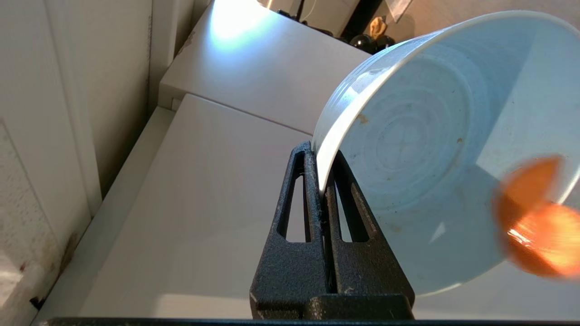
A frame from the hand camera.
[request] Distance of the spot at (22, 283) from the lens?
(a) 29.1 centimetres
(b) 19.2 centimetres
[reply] b
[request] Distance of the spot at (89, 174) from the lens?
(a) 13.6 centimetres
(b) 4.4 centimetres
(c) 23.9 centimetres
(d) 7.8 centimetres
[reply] c
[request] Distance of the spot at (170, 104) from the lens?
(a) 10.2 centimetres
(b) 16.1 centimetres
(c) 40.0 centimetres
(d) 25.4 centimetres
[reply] c
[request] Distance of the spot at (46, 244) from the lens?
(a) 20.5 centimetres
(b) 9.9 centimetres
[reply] a
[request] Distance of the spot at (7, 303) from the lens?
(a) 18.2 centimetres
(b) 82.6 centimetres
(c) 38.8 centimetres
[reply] a
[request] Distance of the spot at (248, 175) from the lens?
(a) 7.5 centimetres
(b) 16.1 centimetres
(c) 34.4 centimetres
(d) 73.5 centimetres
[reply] c
